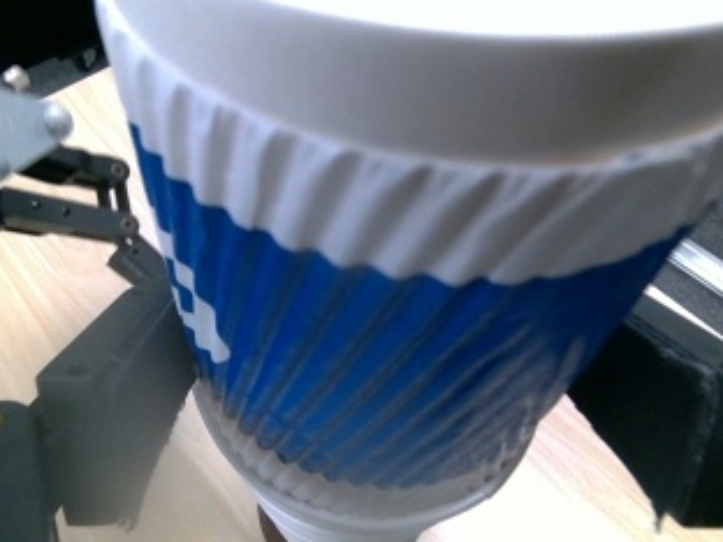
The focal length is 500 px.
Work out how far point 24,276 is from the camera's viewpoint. 40.2 cm, roughly.
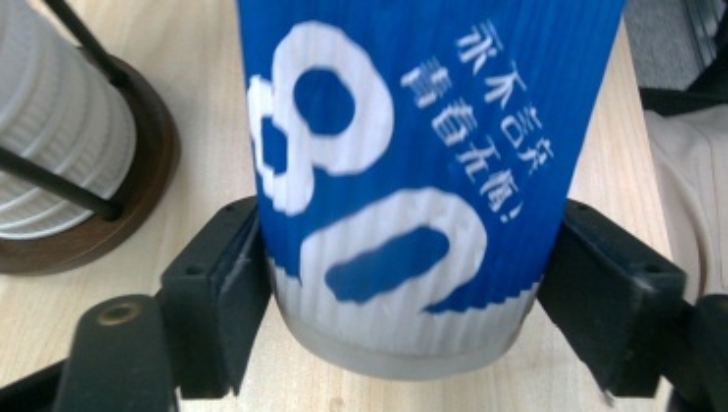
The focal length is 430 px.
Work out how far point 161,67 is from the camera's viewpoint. 20.9 cm, roughly.
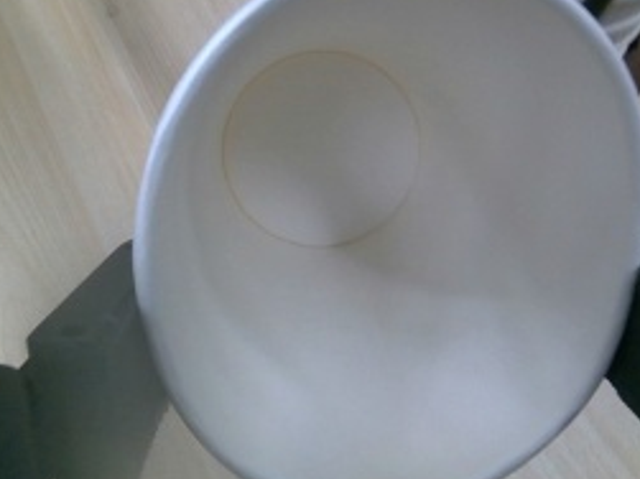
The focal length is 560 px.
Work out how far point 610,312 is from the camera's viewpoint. 8.3 cm, roughly.
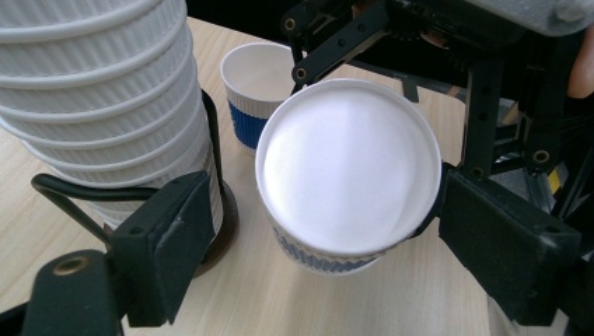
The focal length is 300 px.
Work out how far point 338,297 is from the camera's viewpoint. 24.9 cm, roughly.
